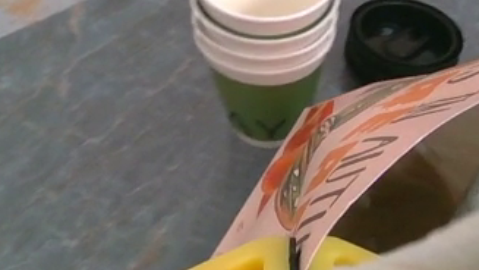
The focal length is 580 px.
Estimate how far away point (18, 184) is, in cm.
41.8
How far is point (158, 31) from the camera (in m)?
0.514
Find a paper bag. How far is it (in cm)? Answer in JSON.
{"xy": [374, 123], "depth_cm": 11.0}
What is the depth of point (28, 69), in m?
0.484
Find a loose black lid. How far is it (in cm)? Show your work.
Position in the image: (403, 38)
Edges: (344, 46), (458, 27)
Size in pixels = √((458 - 344)² + (46 - 27)²) = 116 px
Physical size ≈ 9.3 cm
Distance from the camera = focal length · physical size / size in pixels = 580 · 9.3 / 116 = 46.5 cm
